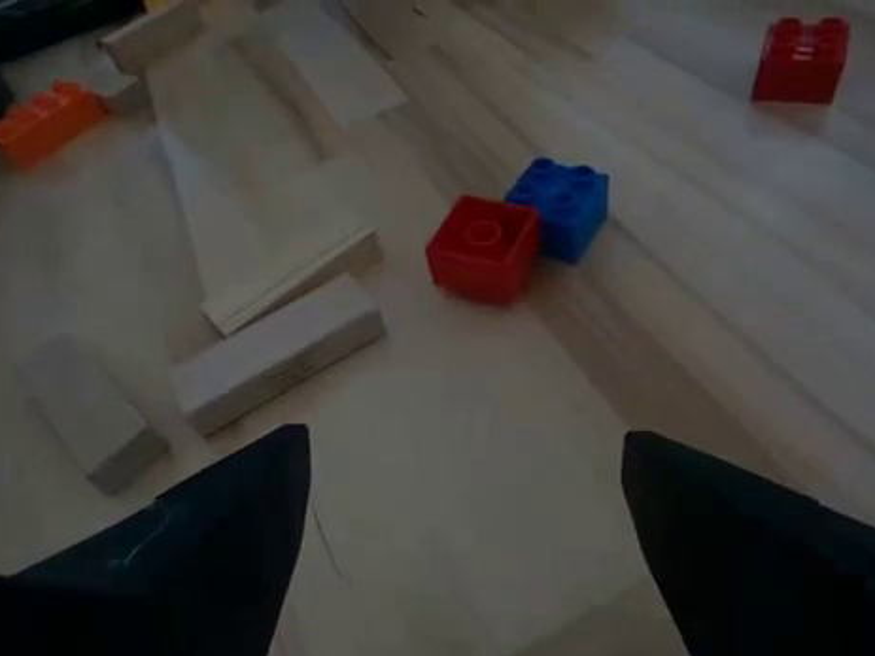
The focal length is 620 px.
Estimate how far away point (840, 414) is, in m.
0.176
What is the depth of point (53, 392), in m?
0.226
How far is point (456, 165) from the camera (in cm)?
28.9
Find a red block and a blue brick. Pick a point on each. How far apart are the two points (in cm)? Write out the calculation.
Red block: at (482, 246), depth ≈ 21.8 cm
Blue brick: at (564, 189), depth ≈ 23.0 cm
Difference in the image plane ≈ 3.9 cm
Depth difference = 23.0 - 21.8 = 1.2 cm
Straight-line distance = sqrt(difference in the image plane^2 + depth difference^2) = sqrt(3.9^2 + 1.2^2) = 4.1 cm
